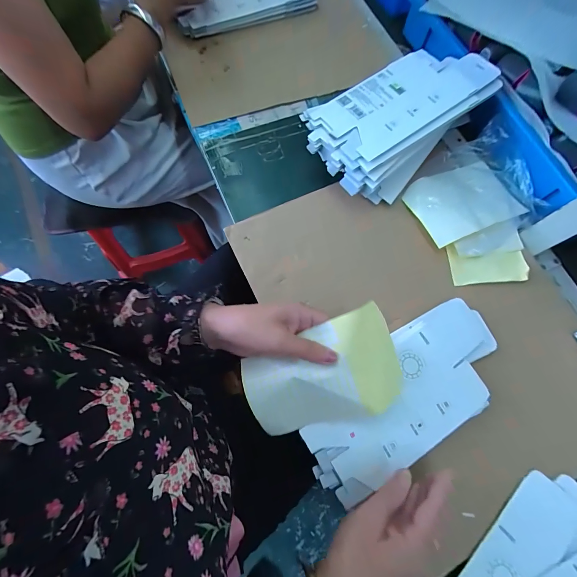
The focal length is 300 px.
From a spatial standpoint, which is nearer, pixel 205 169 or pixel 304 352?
pixel 304 352

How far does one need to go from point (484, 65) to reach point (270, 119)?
1.138ft

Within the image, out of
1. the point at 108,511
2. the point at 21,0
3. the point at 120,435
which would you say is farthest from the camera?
the point at 21,0

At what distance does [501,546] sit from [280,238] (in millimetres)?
462

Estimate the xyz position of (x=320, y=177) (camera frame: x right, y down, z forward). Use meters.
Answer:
(0.052, -0.179, 0.489)

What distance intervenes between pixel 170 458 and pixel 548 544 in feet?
1.418

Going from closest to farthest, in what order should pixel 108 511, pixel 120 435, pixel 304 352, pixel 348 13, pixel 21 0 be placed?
1. pixel 108 511
2. pixel 120 435
3. pixel 304 352
4. pixel 21 0
5. pixel 348 13

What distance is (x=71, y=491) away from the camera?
0.152 metres

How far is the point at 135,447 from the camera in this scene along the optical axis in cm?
20.2

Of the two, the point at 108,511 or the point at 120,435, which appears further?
the point at 120,435

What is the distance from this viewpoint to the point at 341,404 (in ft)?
1.190

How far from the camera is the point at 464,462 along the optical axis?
38.3 cm

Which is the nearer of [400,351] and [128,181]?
[400,351]

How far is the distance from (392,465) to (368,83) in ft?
1.748

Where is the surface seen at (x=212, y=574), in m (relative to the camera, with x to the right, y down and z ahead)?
(-0.050, 0.189, 0.201)

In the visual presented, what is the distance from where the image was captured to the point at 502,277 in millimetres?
452

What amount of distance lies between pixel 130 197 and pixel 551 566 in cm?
90.2

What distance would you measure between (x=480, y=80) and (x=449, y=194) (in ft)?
0.582

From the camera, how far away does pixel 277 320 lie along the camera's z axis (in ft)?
1.020

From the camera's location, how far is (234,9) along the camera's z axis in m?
0.592

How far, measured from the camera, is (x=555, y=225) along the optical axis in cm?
41.8

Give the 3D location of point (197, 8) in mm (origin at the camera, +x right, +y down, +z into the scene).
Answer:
(-171, -528, 576)

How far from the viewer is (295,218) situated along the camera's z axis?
0.463 metres
